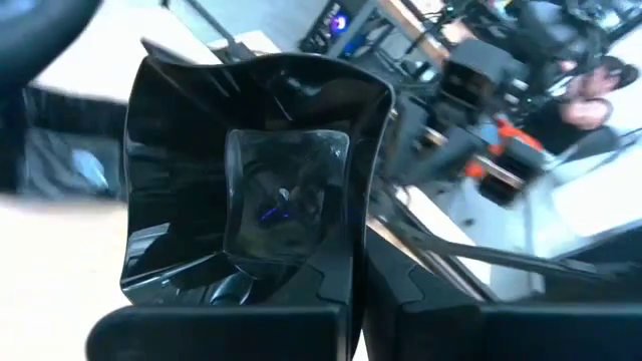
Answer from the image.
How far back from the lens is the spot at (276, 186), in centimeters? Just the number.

13.5

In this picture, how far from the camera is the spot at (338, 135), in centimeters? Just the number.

12.6

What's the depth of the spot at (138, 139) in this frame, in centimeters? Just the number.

14.1

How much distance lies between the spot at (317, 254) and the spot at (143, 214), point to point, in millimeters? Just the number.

96

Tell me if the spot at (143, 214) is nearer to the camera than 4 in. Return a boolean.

False

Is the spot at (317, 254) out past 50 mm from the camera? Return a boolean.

True

